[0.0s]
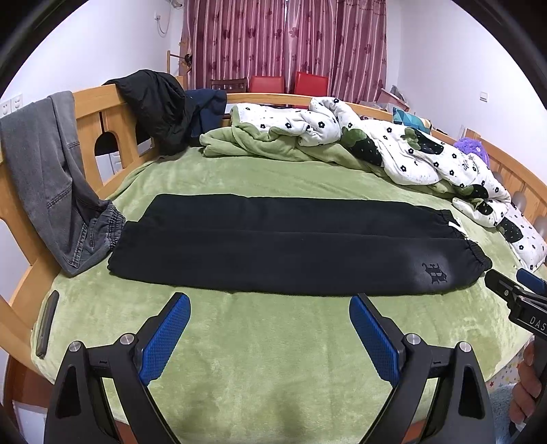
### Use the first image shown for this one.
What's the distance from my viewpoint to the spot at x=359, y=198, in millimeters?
Approx. 599 millimetres

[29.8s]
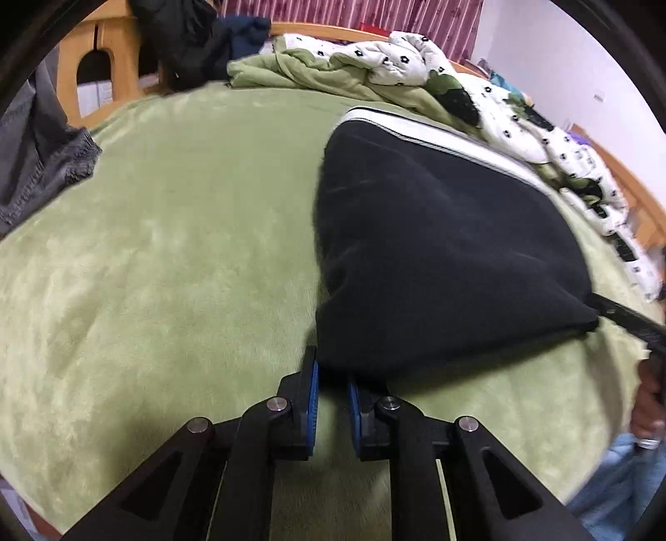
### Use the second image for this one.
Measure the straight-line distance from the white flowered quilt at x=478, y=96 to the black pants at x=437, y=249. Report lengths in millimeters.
Approx. 836 millimetres

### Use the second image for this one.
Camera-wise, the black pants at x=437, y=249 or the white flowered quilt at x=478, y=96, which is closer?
The black pants

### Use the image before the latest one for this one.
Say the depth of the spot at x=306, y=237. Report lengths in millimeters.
Approx. 406 millimetres

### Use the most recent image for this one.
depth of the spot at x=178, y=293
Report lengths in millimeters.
Approx. 126 millimetres

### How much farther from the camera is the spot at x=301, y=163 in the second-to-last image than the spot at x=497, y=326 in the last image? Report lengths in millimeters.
686 millimetres

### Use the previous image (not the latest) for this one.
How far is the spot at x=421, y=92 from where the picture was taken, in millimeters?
Approx. 1425 millimetres

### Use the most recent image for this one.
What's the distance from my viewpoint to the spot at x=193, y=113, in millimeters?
Approx. 357 millimetres

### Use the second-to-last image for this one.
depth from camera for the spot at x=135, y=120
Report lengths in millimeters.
Approx. 609 millimetres

